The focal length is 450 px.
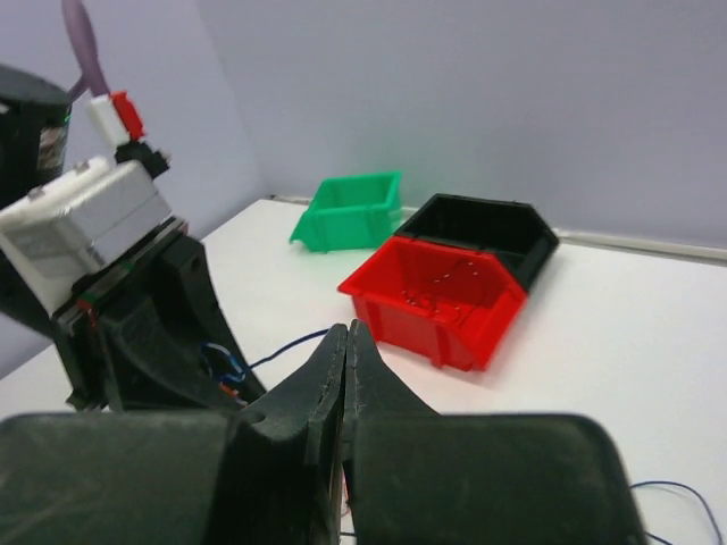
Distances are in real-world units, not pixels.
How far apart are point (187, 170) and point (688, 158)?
0.79 metres

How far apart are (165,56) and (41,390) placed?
57.2 centimetres

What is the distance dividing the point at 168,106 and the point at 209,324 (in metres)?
0.70

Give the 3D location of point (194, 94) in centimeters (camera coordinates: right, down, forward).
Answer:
(-31.8, -33.7, 83.0)

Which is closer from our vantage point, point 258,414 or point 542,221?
point 258,414

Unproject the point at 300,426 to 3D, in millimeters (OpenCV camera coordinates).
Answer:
(-10, 22, 66)

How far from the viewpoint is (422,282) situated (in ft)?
1.93

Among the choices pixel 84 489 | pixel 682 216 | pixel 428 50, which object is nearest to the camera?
pixel 84 489

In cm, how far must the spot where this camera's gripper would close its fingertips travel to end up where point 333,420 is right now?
7.6

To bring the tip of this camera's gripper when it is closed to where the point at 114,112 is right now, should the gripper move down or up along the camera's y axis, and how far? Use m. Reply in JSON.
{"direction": "up", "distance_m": 0.081}

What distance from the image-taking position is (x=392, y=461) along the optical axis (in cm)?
3.2

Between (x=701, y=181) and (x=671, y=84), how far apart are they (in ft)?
0.40

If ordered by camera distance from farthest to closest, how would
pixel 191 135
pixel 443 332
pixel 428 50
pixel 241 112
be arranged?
pixel 241 112, pixel 191 135, pixel 428 50, pixel 443 332

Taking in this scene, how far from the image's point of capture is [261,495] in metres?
0.04

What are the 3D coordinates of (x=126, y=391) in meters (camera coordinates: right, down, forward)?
(-0.119, 0.058, 0.222)

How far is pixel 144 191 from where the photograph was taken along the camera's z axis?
16.8 centimetres

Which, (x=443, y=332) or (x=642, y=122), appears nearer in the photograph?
(x=443, y=332)

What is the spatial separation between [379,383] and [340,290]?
0.42 metres

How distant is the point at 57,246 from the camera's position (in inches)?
6.18

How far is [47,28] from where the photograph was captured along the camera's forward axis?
63.3 centimetres

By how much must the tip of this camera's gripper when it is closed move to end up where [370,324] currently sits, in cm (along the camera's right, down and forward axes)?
(1.1, 3.7, 36.7)

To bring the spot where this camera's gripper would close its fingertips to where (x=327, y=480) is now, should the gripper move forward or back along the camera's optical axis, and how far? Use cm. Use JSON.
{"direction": "back", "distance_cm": 9.8}

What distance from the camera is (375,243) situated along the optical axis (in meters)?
0.70

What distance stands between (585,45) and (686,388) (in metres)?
0.38

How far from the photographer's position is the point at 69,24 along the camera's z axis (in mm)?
173

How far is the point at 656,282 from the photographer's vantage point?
0.52 m

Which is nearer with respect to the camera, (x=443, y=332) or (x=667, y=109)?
(x=443, y=332)
